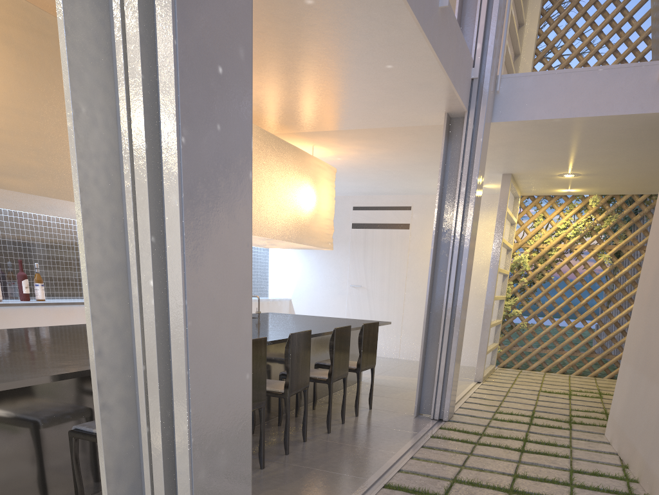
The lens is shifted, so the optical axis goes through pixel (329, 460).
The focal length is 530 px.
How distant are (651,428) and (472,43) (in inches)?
63.5

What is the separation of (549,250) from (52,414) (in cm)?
380

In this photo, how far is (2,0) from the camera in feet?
3.91

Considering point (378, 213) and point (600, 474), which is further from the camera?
point (378, 213)

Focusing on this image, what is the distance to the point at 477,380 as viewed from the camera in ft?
11.5

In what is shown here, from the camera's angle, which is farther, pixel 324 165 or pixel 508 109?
pixel 324 165

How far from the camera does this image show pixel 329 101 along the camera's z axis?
2.02 m

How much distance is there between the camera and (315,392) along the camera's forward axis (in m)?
2.48

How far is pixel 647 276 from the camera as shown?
2008mm

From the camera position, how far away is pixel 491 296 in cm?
332

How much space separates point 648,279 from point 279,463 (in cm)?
154

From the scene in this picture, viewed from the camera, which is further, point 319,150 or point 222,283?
point 319,150

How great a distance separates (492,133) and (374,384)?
1.39 meters

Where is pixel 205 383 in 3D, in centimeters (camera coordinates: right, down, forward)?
(-16, -10, 68)

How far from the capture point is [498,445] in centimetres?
207

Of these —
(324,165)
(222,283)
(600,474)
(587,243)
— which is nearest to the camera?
(222,283)

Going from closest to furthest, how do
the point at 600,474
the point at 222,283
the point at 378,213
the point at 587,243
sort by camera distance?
the point at 222,283
the point at 600,474
the point at 587,243
the point at 378,213

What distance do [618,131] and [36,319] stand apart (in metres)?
2.66

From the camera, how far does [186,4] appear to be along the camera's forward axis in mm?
538

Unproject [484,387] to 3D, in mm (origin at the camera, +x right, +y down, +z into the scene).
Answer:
(971, -456, 3307)

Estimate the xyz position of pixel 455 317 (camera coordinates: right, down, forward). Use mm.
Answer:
(542, -614, 2271)

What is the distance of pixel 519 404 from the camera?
2.86 m

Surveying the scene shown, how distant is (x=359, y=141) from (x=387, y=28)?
1209 millimetres
